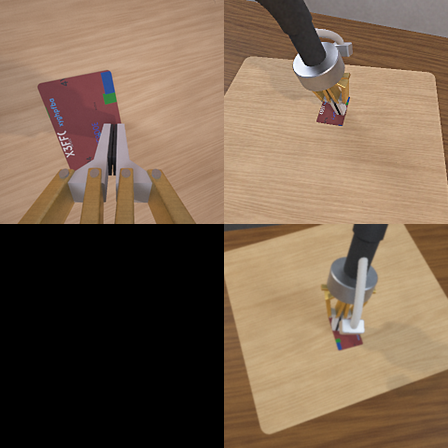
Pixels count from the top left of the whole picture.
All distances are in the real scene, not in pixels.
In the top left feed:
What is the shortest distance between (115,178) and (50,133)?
7.9cm

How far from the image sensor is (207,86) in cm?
12.1

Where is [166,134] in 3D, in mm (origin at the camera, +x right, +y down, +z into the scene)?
(57, 23, 127)

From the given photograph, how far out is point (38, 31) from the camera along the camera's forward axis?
0.084 m

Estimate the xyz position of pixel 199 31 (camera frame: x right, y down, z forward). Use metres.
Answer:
(0.075, -0.069, 0.103)

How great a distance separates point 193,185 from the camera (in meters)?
0.160

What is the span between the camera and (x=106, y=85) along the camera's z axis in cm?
10.1

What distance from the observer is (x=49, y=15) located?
83 mm

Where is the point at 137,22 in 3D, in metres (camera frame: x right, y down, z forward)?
(0.019, -0.067, 0.093)

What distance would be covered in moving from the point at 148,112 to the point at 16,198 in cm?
13.9

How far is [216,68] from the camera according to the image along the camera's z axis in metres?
0.117

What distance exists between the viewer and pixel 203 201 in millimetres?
175

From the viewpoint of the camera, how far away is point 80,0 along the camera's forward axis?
8.3cm

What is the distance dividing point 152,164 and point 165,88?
0.083m

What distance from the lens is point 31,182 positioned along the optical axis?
113mm

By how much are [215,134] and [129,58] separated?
13.5 cm

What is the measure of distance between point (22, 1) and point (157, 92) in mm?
111
